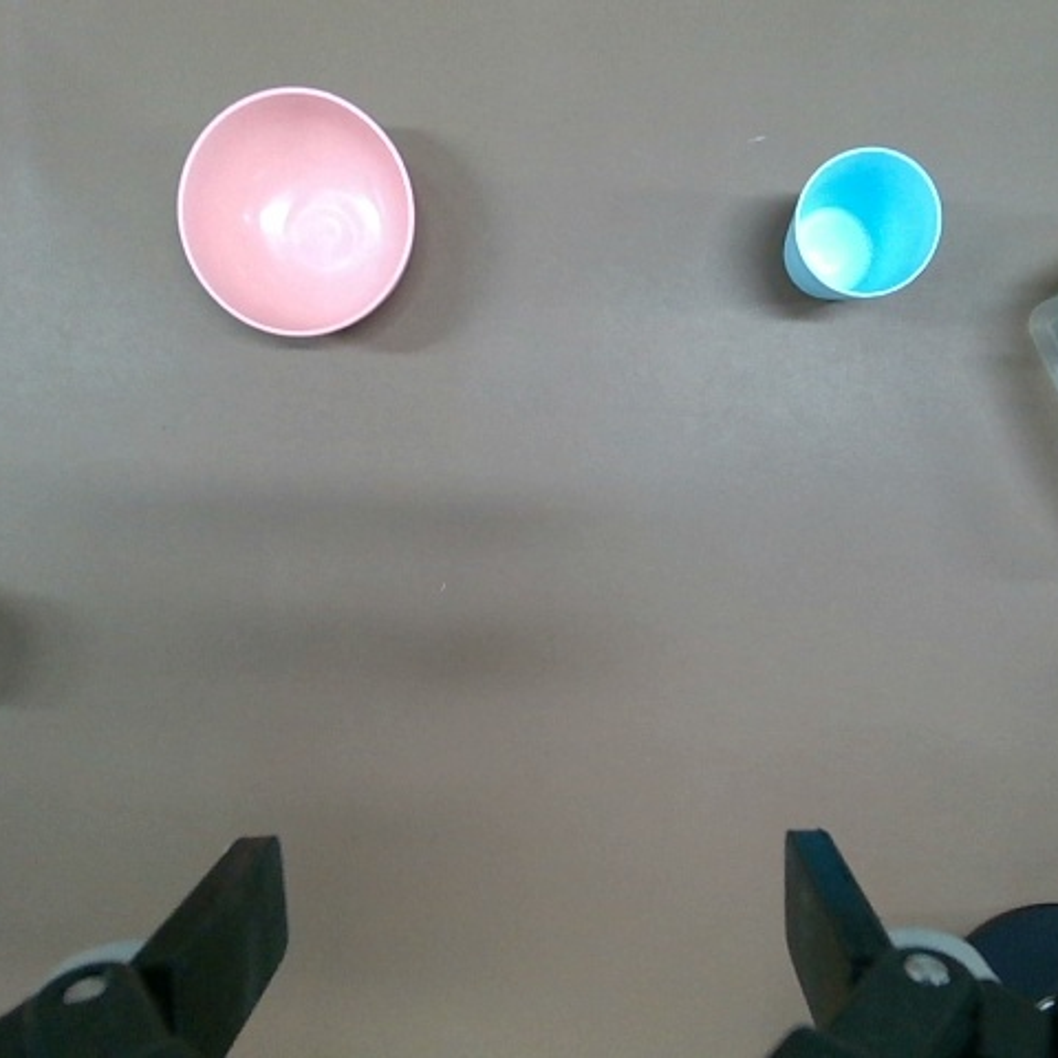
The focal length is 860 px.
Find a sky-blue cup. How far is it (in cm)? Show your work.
Pixel: (865, 230)
Edge pixels: (864, 148), (864, 298)
Apparent size = 298 - 148 = 150 px
True size ≈ 8.6 cm
Depth = focal length · true size / apparent size = 860 · 8.6 / 150 = 49.3 cm
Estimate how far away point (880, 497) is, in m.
0.543
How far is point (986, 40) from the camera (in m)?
0.503
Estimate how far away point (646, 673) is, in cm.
56.3
